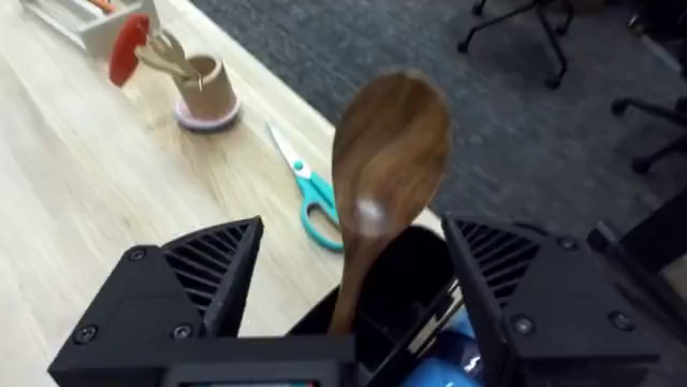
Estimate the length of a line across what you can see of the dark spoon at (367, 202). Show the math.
Actual size ≈ 5.6 cm
Edges: (335, 202), (428, 204)
Size in pixels = sqrt((428 - 335)^2 + (204 - 202)^2) = 93 px
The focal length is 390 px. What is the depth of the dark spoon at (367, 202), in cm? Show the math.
Depth = focal length * actual size / size in pixels = 390 * 5.6 / 93 = 23.5 cm
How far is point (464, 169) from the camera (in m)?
1.664
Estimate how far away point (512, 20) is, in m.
2.432
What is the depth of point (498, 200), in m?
1.583
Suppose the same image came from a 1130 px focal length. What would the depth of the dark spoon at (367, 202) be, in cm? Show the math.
Depth = focal length * actual size / size in pixels = 1130 * 5.6 / 93 = 68.0 cm
